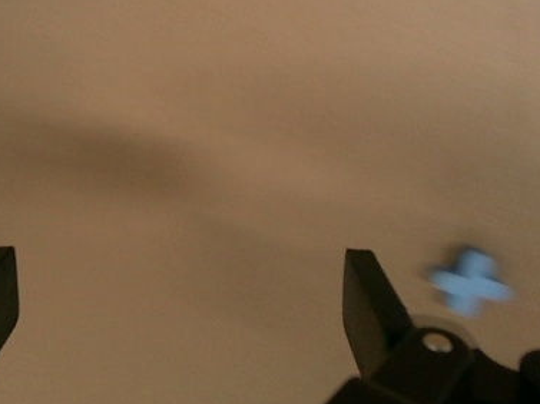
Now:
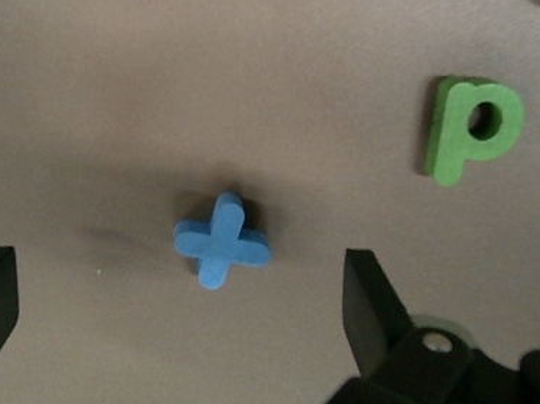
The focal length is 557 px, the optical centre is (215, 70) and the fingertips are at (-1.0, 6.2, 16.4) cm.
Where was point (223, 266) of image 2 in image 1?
[476, 299]
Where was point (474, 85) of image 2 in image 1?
out of view
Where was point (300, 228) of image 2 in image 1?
[521, 271]
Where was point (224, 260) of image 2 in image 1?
[475, 295]
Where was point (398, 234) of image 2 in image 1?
out of view
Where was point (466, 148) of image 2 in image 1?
out of view
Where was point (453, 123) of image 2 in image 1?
out of view
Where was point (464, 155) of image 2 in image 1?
out of view
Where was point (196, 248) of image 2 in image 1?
[450, 286]
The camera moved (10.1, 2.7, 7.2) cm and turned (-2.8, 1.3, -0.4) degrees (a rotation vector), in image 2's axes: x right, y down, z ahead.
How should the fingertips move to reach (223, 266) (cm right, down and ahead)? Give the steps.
In image 1: (476, 299)
Lens distortion: small
Corrected for the turn = (476, 299) rotated by (2.8, -1.3, 0.4) degrees = (455, 267)
Disparity in x = 455 − 223 = 232 px
Pixels from centre = 455 − 215 = 240 px
Depth = (focal length × move right − pixels from centre × move ahead) ÷ disparity = (557 × 10.1 − 240 × 7.2) ÷ 232 = (5625.7 − 1728) ÷ 232 = 3897.7 ÷ 232 = 16.8 cm
Right of the camera = (x − centre x) × depth ÷ focal length = (223 − 215) × 16.8 ÷ 557 = 0.2 cm
Down from the camera = (y − centre y) × depth ÷ focal length = (266 − 70) × 16.8 ÷ 557 = 5.9 cm
Offset = (right, down, depth) − fingertips = (0.2, 5.9, 16.8) − (-1.0, 6.2, 16.4) = (1.2, -0.3, 0.4) cm
Between the fingers? yes
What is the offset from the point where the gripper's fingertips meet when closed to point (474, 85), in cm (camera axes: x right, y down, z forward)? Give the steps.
In image 1: out of view, so can't triangulate
Estimated depth ≈ 15.9 cm
Right of the camera = (x − centre x) × depth ÷ focal length = (474 − 215) × 15.9 ÷ 557 = 7.4 cm
Down from the camera = (y − centre y) × depth ÷ focal length = (85 − 70) × 15.9 ÷ 557 = 0.4 cm
Offset = (right, down, depth) − fingertips = (7.4, 0.4, 15.9) − (-1.0, 6.2, 16.4) = (8.4, -5.8, -0.5) cm
Between the fingers? no
